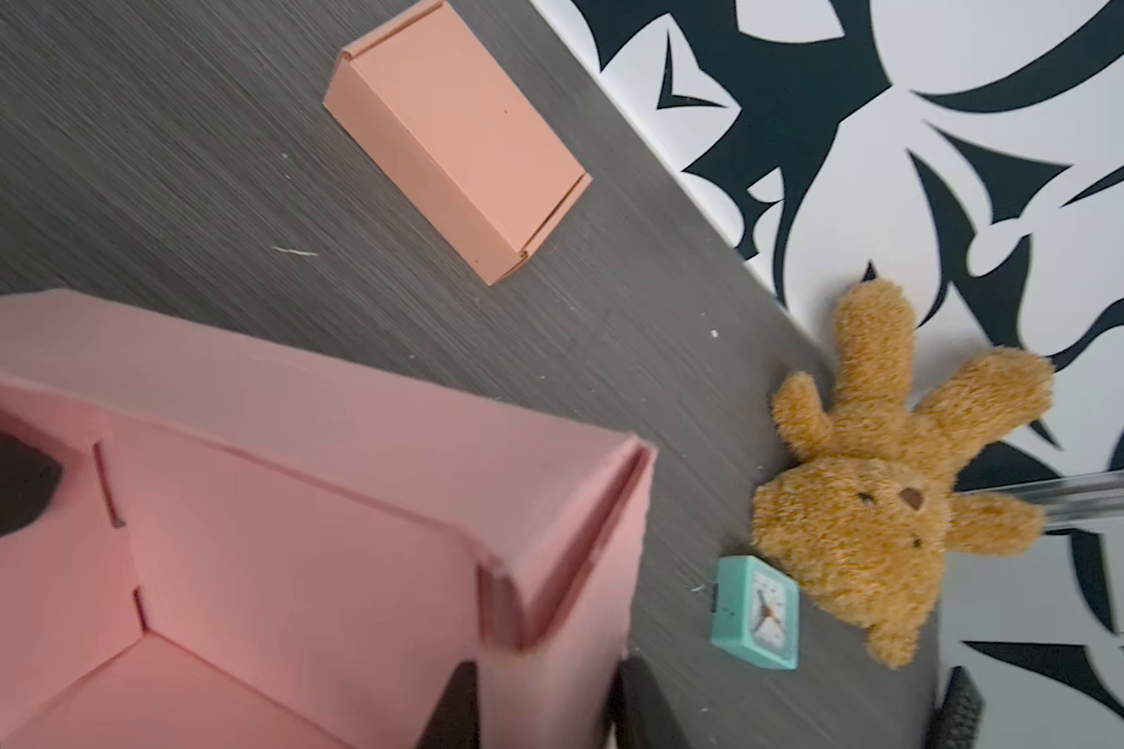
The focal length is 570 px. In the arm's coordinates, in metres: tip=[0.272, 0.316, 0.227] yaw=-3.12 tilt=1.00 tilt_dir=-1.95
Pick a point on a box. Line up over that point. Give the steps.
Box: pixel (268, 551)
Where the gripper would land: (546, 686)
Error right in the picture ≈ -0.036 m
Error up in the picture ≈ 0.025 m
Picture right, in the arm's axes = (cos(yaw), sin(yaw)) = (cos(-3.12), sin(-3.12)) = (-1.000, -0.022)
Picture up, in the arm's axes = (-sin(yaw), cos(yaw)) = (0.022, -1.000)
Move = error right × picture right + error up × picture up = -0.036 × (-1.000, -0.022) + 0.025 × (0.022, -1.000) = (0.037, -0.024) m
Target = tip + move = (0.272, 0.316) + (0.037, -0.024) = (0.309, 0.292) m
Length of the move = √(0.037² + (-0.024)²) = 0.044 m
Lined up to begin with (within 0.02 m)? 0.044 ≥ 0.02, so no
